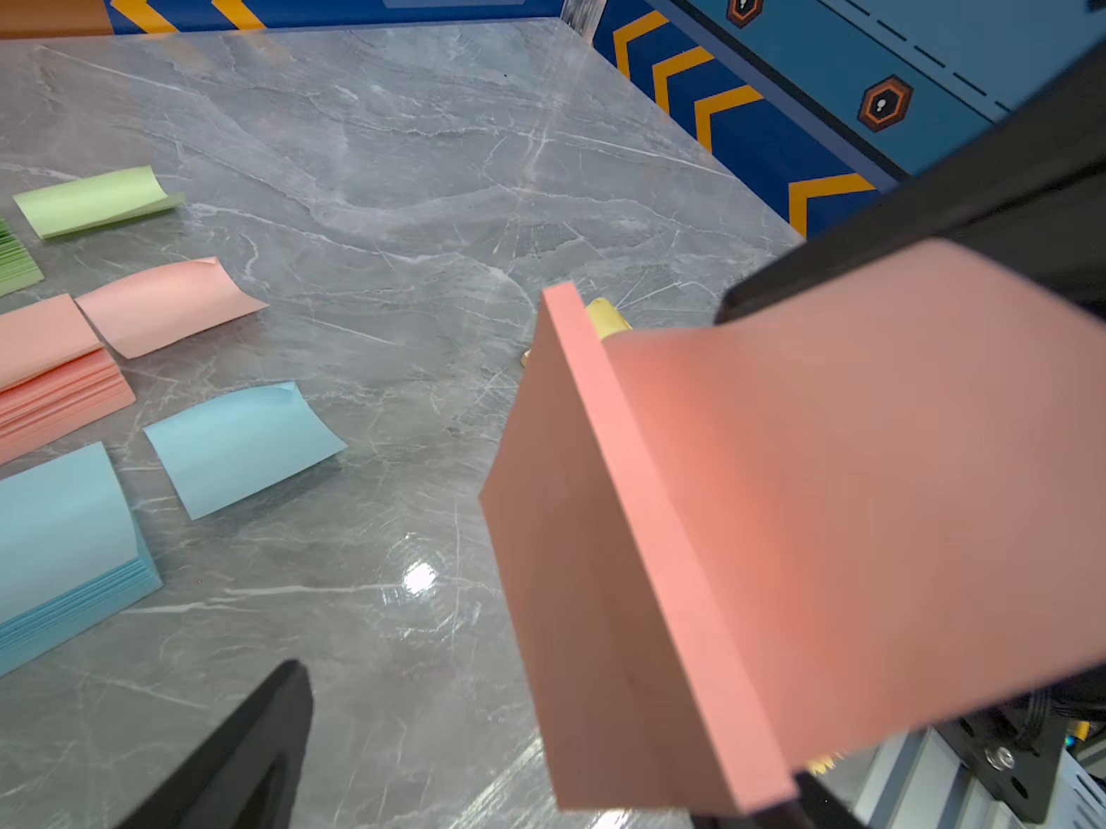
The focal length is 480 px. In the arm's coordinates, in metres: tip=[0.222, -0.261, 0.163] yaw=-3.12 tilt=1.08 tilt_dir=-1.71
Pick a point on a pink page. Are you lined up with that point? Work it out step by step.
Pink page: pixel (162, 304)
Spot straight below the gripper: (401, 722)
Gap right in the picture ≈ -0.164 m
Gap up in the picture ≈ 0.199 m
Picture right, in the arm's axes = (cos(yaw), sin(yaw)) = (cos(-3.12), sin(-3.12)) = (-1.000, -0.022)
Picture up, in the arm's axes = (-sin(yaw), cos(yaw)) = (0.022, -1.000)
Move = gap right * picture right + gap up * picture up = -0.164 * (-1.000, -0.022) + 0.199 * (0.022, -1.000) = (0.168, -0.195) m
New position = tip + move = (0.222, -0.261) + (0.168, -0.195) = (0.390, -0.456) m
Length of the move = sqrt(0.168^2 + (-0.195)^2) = 0.257 m
Lined up (within 0.02 m)? 0.257 >= 0.02, so no
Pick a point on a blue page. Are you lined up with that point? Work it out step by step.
Blue page: pixel (251, 437)
Spot straight below the gripper: (401, 722)
Gap right in the picture ≈ -0.094 m
Gap up in the picture ≈ 0.123 m
Picture right, in the arm's axes = (cos(yaw), sin(yaw)) = (cos(-3.12), sin(-3.12)) = (-1.000, -0.022)
Picture up, in the arm's axes = (-sin(yaw), cos(yaw)) = (0.022, -1.000)
Move = gap right * picture right + gap up * picture up = -0.094 * (-1.000, -0.022) + 0.123 * (0.022, -1.000) = (0.097, -0.121) m
New position = tip + move = (0.222, -0.261) + (0.097, -0.121) = (0.319, -0.382) m
Length of the move = sqrt(0.097^2 + (-0.121)^2) = 0.155 m
Lined up (within 0.02 m)? 0.155 >= 0.02, so no
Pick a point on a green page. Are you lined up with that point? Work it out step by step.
Green page: pixel (119, 196)
Spot straight below the gripper: (401, 722)
Gap right in the picture ≈ -0.211 m
Gap up in the picture ≈ 0.271 m
Picture right, in the arm's axes = (cos(yaw), sin(yaw)) = (cos(-3.12), sin(-3.12)) = (-1.000, -0.022)
Picture up, in the arm's axes = (-sin(yaw), cos(yaw)) = (0.022, -1.000)
Move = gap right * picture right + gap up * picture up = -0.211 * (-1.000, -0.022) + 0.271 * (0.022, -1.000) = (0.217, -0.266) m
New position = tip + move = (0.222, -0.261) + (0.217, -0.266) = (0.439, -0.527) m
Length of the move = sqrt(0.217^2 + (-0.266)^2) = 0.343 m
Lined up (within 0.02 m)? 0.343 >= 0.02, so no
